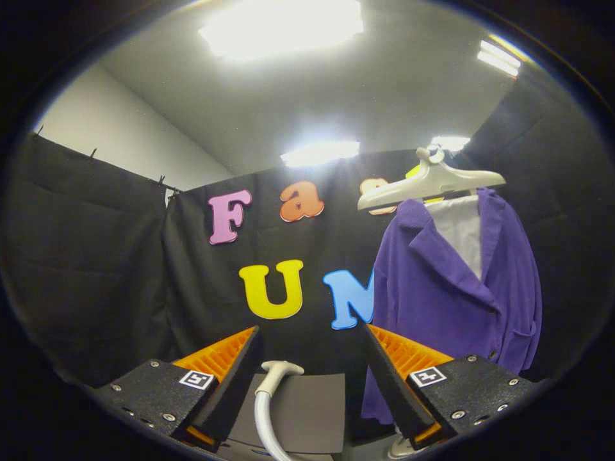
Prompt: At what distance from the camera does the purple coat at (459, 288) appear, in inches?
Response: That's 10.5 inches.

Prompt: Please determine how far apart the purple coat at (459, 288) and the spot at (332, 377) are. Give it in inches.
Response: Straight line: 15.1 inches.

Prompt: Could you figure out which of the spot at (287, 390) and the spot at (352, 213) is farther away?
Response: The spot at (352, 213) is further.

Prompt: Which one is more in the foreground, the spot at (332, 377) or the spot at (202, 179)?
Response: The spot at (332, 377) is nearer the lens.

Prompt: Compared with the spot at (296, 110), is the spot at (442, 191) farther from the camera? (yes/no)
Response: no

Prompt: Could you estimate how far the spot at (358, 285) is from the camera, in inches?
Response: Its depth is about 32.6 inches.

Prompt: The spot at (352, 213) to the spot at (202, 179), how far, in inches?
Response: It comes to 78.2 inches.

